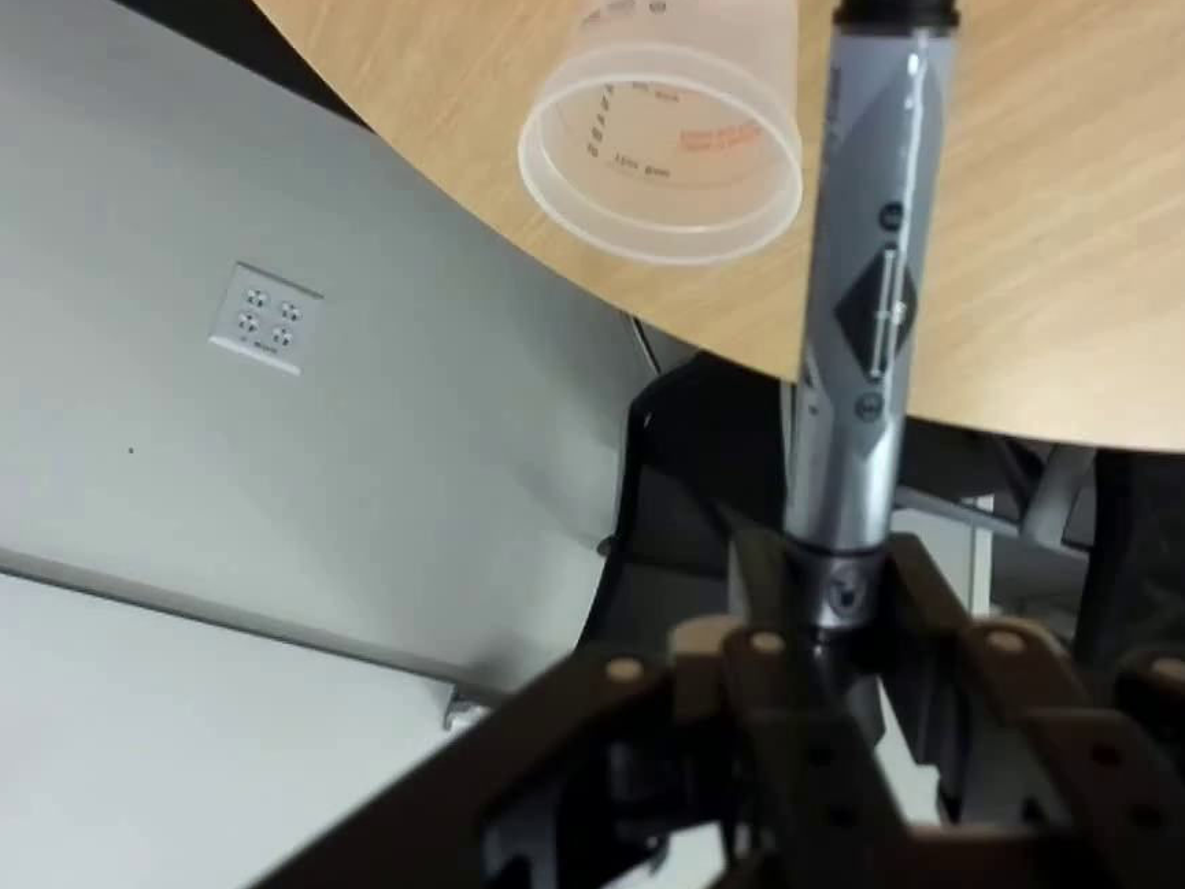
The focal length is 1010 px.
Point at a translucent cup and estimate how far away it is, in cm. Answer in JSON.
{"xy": [660, 148], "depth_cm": 37.2}
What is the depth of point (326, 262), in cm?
134.9
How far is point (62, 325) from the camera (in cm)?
116.1
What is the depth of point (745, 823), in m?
0.109
